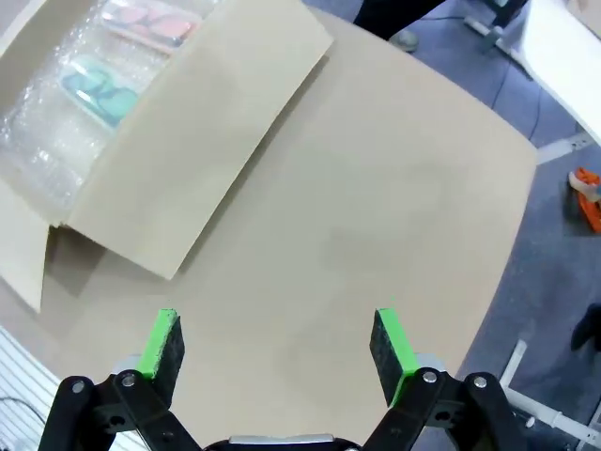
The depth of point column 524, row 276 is 134.9 cm.
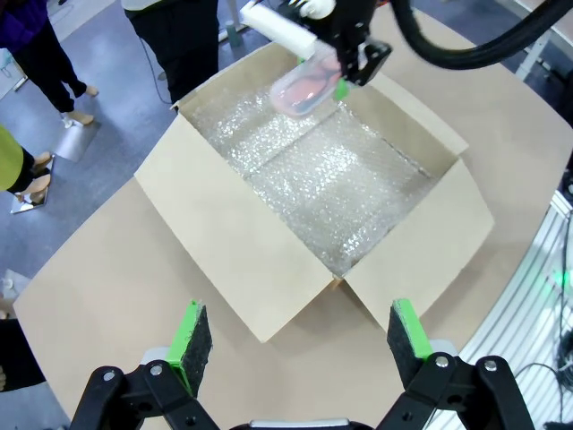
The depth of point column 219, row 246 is 42.9 cm.
